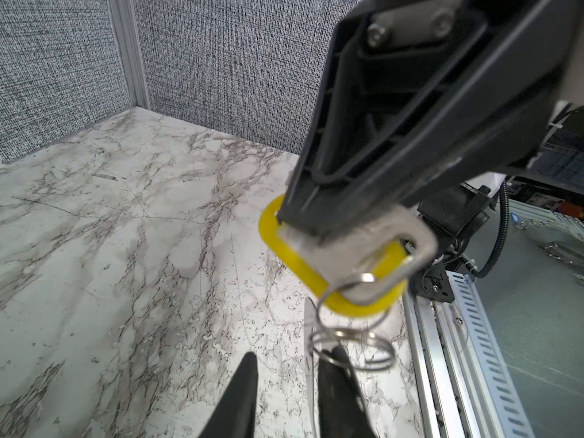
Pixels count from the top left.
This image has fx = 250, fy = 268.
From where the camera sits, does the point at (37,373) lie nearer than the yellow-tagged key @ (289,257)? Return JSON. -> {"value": false}
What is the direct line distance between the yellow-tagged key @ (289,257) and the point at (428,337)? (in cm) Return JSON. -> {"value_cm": 37.0}
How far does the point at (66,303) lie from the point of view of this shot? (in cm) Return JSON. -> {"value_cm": 27.8}
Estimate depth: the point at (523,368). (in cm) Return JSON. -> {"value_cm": 34.3}
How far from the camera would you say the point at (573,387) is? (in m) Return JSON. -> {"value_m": 0.337}
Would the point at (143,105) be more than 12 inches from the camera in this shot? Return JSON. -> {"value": true}
